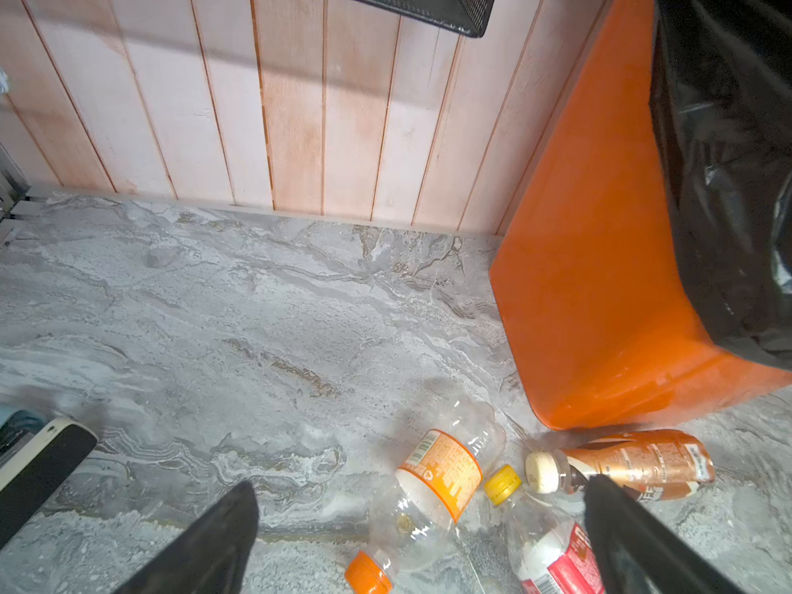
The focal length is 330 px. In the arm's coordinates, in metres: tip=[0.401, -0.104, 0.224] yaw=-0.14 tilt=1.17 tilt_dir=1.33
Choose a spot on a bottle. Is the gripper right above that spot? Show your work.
Bottle: pixel (419, 504)
Spot straight below the gripper: (362, 560)
Offset right in the image: about 0.039 m
Offset up in the image: about 0.032 m
Image right, in the arm's axes = (cos(yaw), sin(yaw)) = (cos(-0.14), sin(-0.14)) = (0.990, -0.140)
Image up, in the arm's axes = (-sin(yaw), cos(yaw)) = (0.140, 0.990)
Move = offset right * image right + offset up * image up = 0.039 * (0.990, -0.140) + 0.032 * (0.140, 0.990) = (0.043, 0.026) m
New position = tip + move = (0.401, -0.104) + (0.043, 0.026) = (0.444, -0.078) m
Length of the move = sqrt(0.043^2 + 0.026^2) = 0.050 m
Lined up (within 0.02 m)? 0.050 >= 0.02, so no
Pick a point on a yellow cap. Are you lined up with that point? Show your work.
Yellow cap: pixel (505, 481)
Spot straight below the gripper: (362, 560)
Offset right in the image: about 0.110 m
Offset up in the image: about 0.049 m
Image right, in the arm's axes = (cos(yaw), sin(yaw)) = (cos(-0.14), sin(-0.14)) = (0.990, -0.140)
Image up, in the arm's axes = (-sin(yaw), cos(yaw)) = (0.140, 0.990)
Move = offset right * image right + offset up * image up = 0.110 * (0.990, -0.140) + 0.049 * (0.140, 0.990) = (0.116, 0.033) m
New position = tip + move = (0.401, -0.104) + (0.116, 0.033) = (0.517, -0.071) m
Length of the move = sqrt(0.116^2 + 0.033^2) = 0.121 m
Lined up (within 0.02 m)? 0.121 >= 0.02, so no
